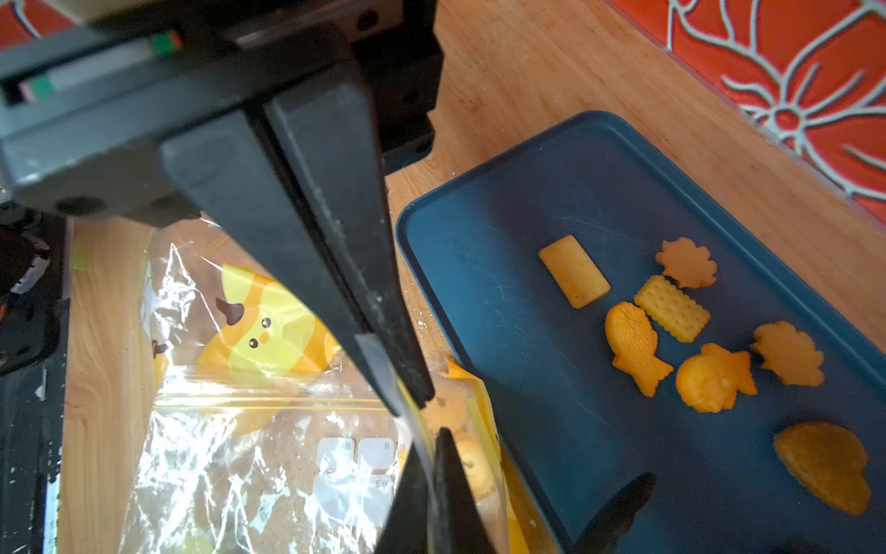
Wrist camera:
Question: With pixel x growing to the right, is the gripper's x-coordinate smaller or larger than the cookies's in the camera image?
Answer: smaller

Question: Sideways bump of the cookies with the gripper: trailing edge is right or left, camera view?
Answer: left

